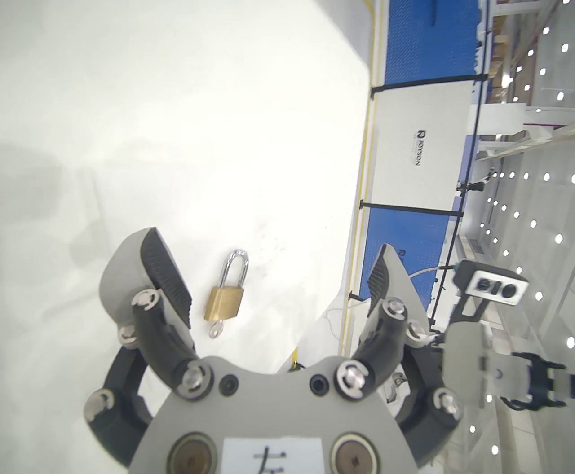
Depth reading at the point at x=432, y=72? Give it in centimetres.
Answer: 215.3 cm.
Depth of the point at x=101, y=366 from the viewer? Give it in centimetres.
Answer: 14.7 cm.
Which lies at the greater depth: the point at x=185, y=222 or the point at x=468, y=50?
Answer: The point at x=468, y=50.
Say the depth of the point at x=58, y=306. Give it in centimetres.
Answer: 12.0 cm.
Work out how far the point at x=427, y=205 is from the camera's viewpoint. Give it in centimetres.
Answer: 245.1 cm.
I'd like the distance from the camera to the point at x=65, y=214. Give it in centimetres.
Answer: 11.5 cm.
